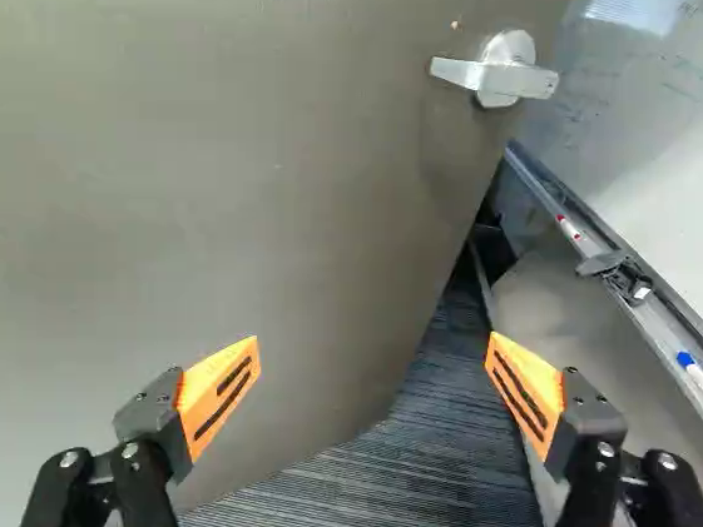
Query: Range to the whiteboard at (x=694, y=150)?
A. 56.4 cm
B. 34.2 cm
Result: A. 56.4 cm
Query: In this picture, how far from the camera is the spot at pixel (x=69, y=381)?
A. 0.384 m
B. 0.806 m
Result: A. 0.384 m
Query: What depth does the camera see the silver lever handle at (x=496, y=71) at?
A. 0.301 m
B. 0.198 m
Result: A. 0.301 m
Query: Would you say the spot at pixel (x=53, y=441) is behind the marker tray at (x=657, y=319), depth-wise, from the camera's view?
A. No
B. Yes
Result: A. No
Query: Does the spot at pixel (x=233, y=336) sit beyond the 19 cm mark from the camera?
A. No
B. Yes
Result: B. Yes
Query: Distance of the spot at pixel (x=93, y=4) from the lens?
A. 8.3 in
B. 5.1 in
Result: A. 8.3 in
